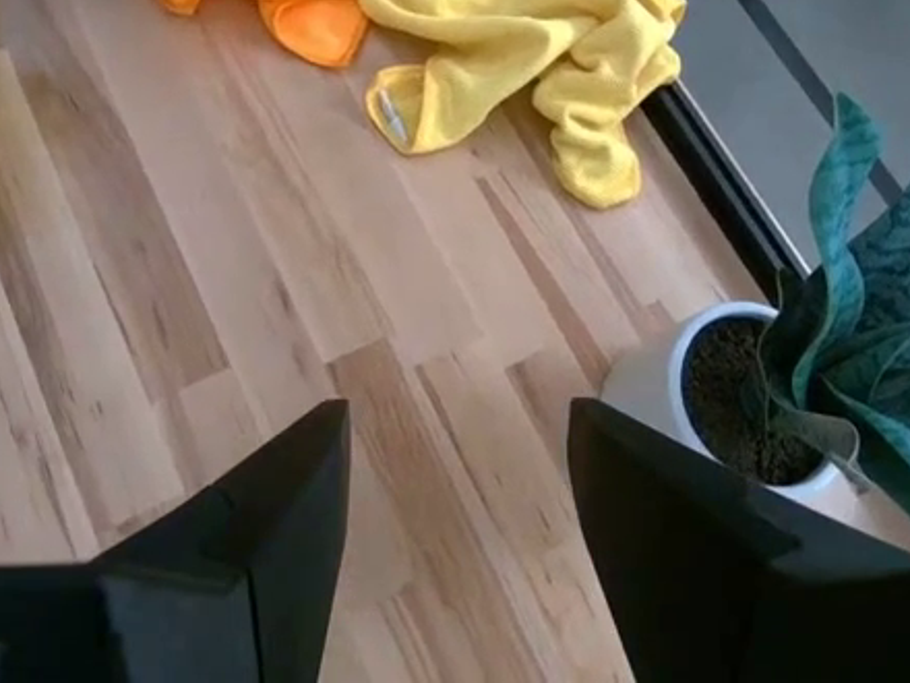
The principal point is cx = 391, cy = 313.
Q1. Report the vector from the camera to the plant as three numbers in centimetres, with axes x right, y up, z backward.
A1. (19.9, -2.6, -26.5)

